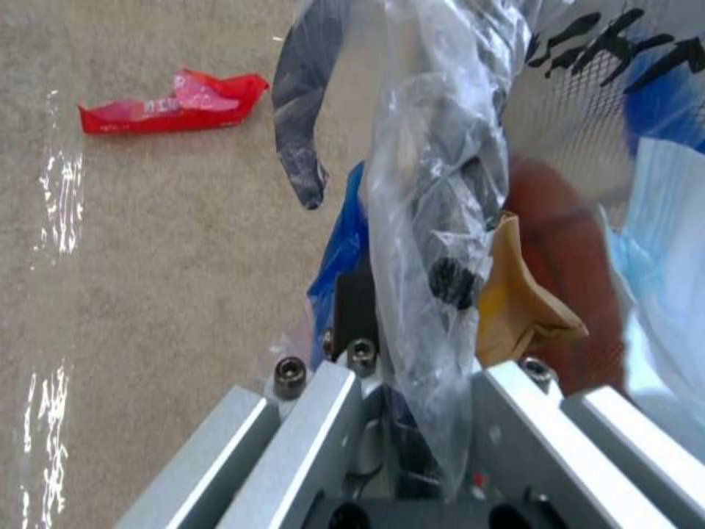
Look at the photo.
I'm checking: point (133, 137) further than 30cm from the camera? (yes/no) yes
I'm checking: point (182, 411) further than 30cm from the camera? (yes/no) yes
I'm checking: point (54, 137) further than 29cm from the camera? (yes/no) yes
